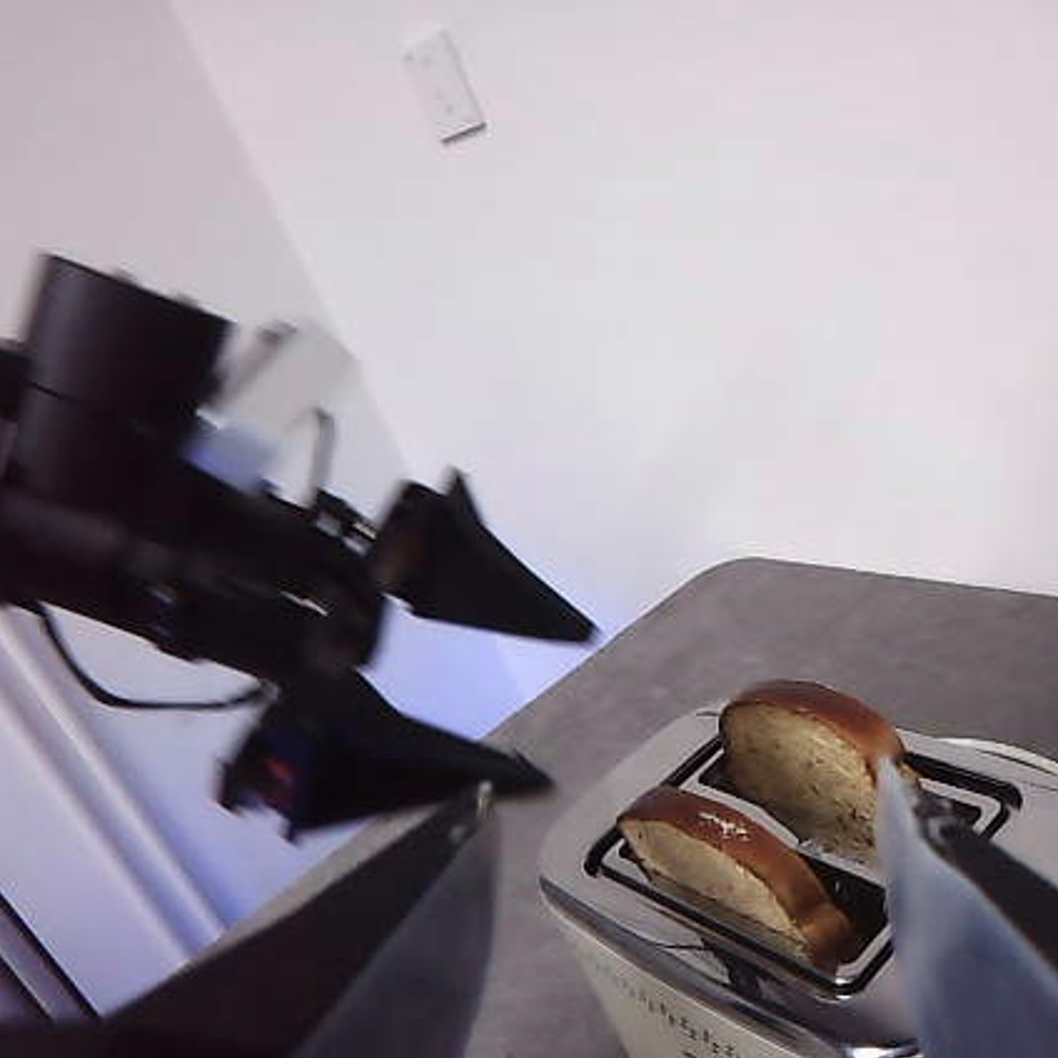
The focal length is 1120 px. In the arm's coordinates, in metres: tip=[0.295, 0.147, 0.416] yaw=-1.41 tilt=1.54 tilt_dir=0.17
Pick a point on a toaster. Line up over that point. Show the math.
Toaster: pixel (717, 1011)
Going straight down, the gripper lands: below the image
Offset right in the image ≈ -0.052 m
Offset up in the image ≈ 0.219 m
Image right, in the arm's axes = (cos(yaw), sin(yaw)) = (cos(-1.41), sin(-1.41)) = (0.160, -0.987)
Image up, in the arm's axes = (-sin(yaw), cos(yaw)) = (0.987, 0.160)
Move = offset right × image right + offset up × image up = -0.052 × (0.160, -0.987) + 0.219 × (0.987, 0.160) = (0.208, 0.086) m
Target = tip + move = (0.295, 0.147) + (0.208, 0.086) = (0.503, 0.233) m
Distance to move = √(0.208² + 0.086²) = 0.225 m
Lined up already (within 0.02 m)? 0.225 ≥ 0.02, so no
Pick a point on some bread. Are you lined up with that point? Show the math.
Bread: pixel (702, 849)
Going straight down, the gripper lands: below the image
Offset right in the image ≈ -0.043 m
Offset up in the image ≈ 0.244 m
Image right, in the arm's axes = (cos(yaw), sin(yaw)) = (cos(-1.41), sin(-1.41)) = (0.160, -0.987)
Image up, in the arm's axes = (-sin(yaw), cos(yaw)) = (0.987, 0.160)
Move = offset right × image right + offset up × image up = -0.043 × (0.160, -0.987) + 0.244 × (0.987, 0.160) = (0.234, 0.081) m
Target = tip + move = (0.295, 0.147) + (0.234, 0.081) = (0.529, 0.228) m
Distance to move = √(0.234² + 0.081²) = 0.248 m
Lined up (within 0.02 m)? 0.248 ≥ 0.02, so no
